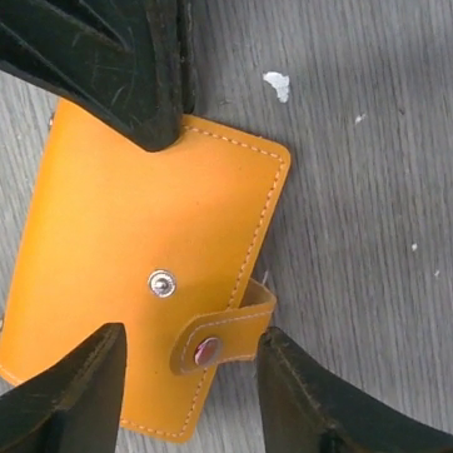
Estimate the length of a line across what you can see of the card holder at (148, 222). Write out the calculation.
Real span: about 8.3 cm
Edges: (23, 239), (274, 302)
Span in pixels = sqrt((274 - 23)^2 + (302 - 239)^2) = 259 px
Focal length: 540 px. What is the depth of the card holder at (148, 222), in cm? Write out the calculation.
Distance = focal length * real span / span in pixels = 540 * 8.3 / 259 = 17.3 cm
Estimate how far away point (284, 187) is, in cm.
17.6
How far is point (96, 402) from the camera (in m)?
0.103
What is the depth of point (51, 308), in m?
0.174
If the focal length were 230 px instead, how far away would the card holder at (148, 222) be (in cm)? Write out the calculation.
Distance = focal length * real span / span in pixels = 230 * 8.3 / 259 = 7.4 cm
